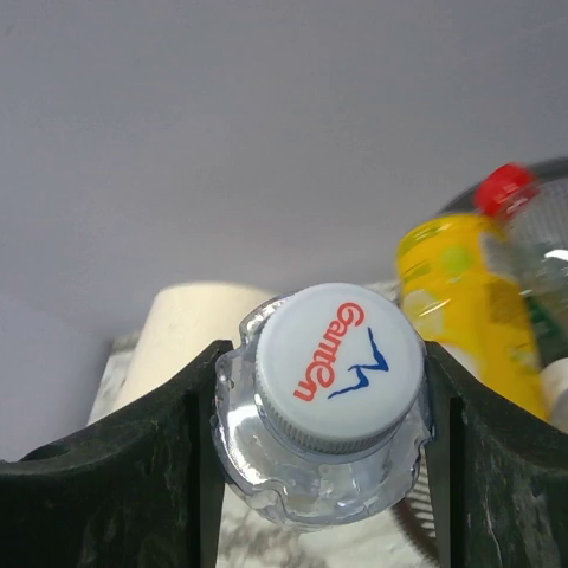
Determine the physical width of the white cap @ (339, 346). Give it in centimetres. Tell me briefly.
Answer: Around 3.5 centimeters, I'd say.
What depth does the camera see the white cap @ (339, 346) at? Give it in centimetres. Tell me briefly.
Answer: I'd say 10.9 centimeters.
